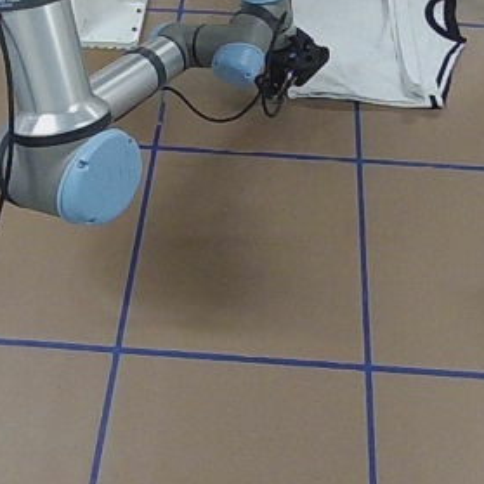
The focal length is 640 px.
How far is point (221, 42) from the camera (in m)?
1.04
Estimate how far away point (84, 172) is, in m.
0.71
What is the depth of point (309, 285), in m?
1.09
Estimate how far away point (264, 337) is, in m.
1.03
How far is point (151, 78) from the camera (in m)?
1.01
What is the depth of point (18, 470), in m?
0.92
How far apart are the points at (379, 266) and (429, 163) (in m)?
0.25
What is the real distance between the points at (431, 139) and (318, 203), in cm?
28.0
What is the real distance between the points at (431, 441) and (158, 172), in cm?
65.2
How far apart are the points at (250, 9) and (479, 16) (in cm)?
70.2
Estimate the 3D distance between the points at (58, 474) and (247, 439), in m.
0.28
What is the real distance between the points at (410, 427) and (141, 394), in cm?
40.9
